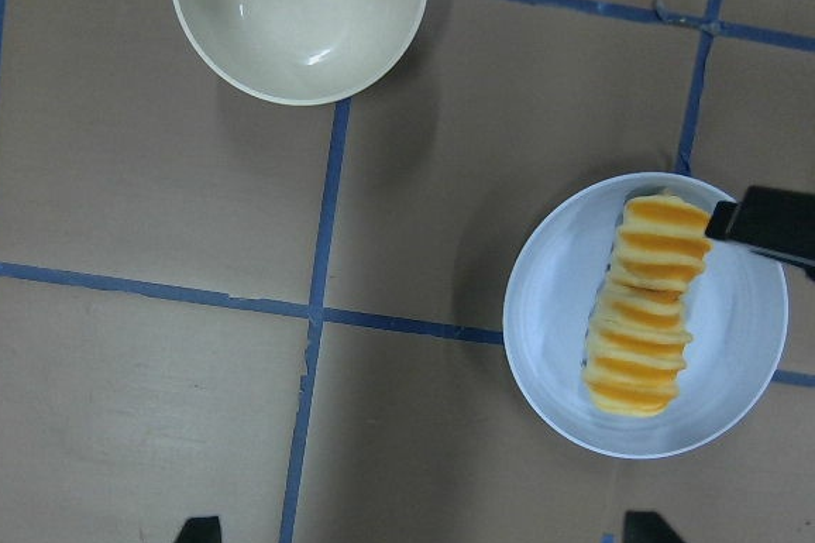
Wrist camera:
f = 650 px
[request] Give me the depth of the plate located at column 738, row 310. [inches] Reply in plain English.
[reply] The plate located at column 738, row 310 has a depth from the camera of 18.7 in.
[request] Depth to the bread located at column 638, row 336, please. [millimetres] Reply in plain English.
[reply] From the lens, the bread located at column 638, row 336 is about 435 mm away.
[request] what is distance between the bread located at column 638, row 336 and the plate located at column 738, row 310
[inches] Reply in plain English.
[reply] The distance from the bread located at column 638, row 336 to the plate located at column 738, row 310 is 3.9 in.
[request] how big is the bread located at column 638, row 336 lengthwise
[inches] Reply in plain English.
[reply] Lengthwise, the bread located at column 638, row 336 comes in at around 5.9 in.
